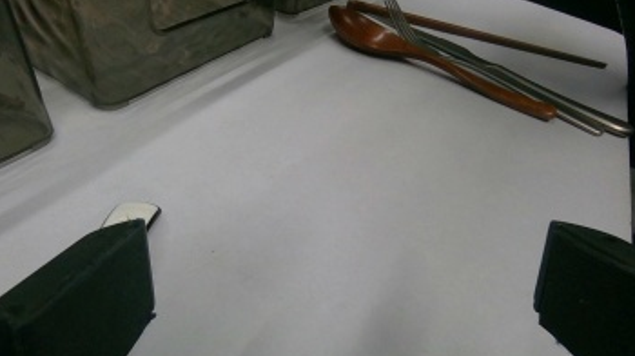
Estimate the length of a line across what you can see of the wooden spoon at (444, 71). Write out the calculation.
True size: about 17.2 cm
Edge pixels: (331, 17), (542, 119)
Size in the image = sqrt((542 - 331)^2 + (119 - 17)^2) = 234 px
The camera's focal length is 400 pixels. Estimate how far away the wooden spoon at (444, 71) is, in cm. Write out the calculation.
Distance from the camera = focal length * true size / size in the image = 400 * 17.2 / 234 = 29.4 cm
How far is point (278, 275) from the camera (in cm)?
15.9
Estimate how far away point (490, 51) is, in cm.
34.9
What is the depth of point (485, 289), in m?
0.173
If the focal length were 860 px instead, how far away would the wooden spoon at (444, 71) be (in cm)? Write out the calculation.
Distance from the camera = focal length * true size / size in the image = 860 * 17.2 / 234 = 63.2 cm
